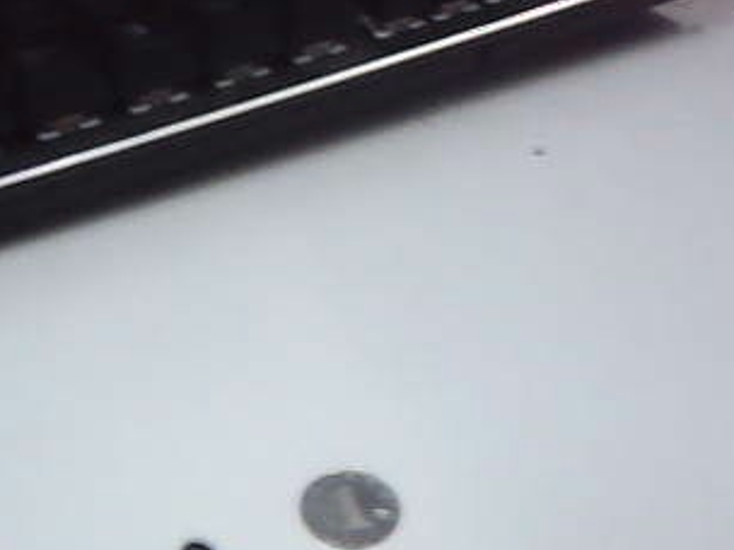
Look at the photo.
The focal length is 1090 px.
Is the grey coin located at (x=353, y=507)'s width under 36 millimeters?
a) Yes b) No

a)

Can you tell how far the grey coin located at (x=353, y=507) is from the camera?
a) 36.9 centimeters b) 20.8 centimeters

b)

